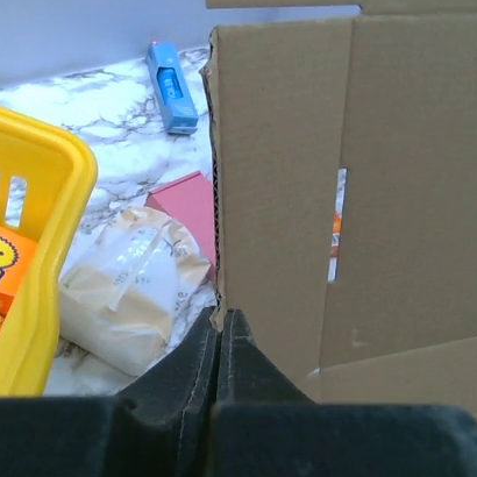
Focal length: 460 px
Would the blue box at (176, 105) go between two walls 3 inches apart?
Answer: yep
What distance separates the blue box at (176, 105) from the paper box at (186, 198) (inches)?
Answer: Looks like 6.2 inches.
